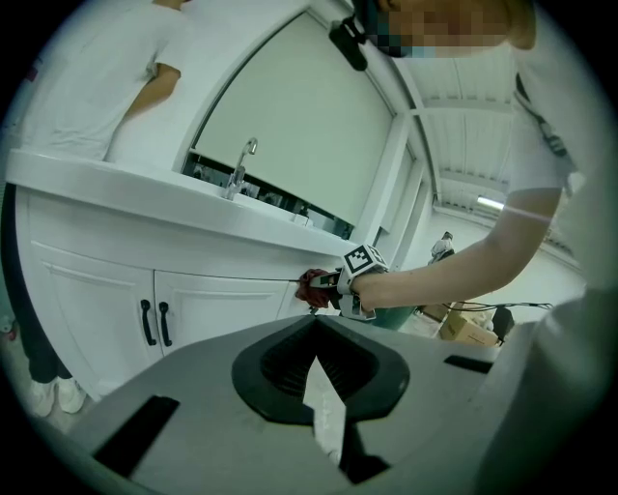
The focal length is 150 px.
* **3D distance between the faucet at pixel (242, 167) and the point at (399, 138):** 180.3 cm
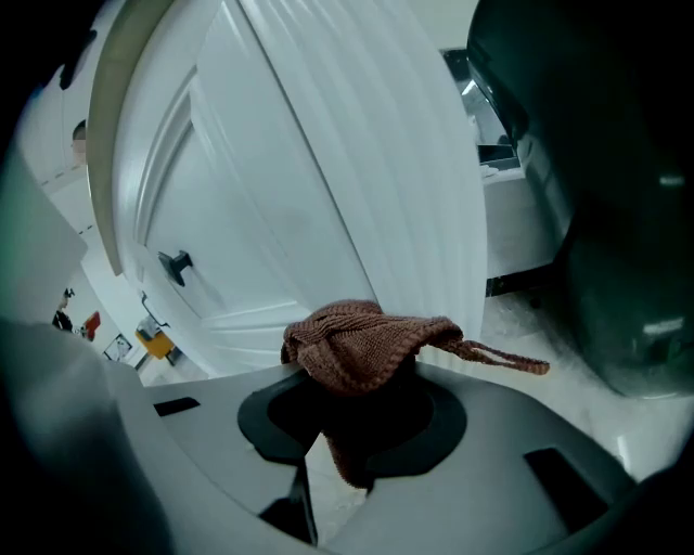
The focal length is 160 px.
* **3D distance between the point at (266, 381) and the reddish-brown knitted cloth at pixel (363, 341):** 5.1 cm
